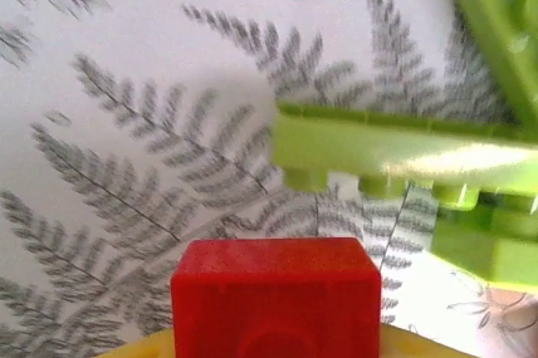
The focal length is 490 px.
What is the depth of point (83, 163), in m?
0.120
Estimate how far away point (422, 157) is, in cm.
9.3
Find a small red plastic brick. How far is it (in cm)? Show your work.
Location: (278, 315)
Edges: (176, 356), (377, 356)
Apparent size = 377 - 176 = 201 px
Physical size ≈ 3.0 cm
Distance = focal length × physical size / apparent size = 490 × 3.0 / 201 = 7.3 cm
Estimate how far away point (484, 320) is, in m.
0.127
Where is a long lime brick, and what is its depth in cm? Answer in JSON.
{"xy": [459, 158], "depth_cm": 9.3}
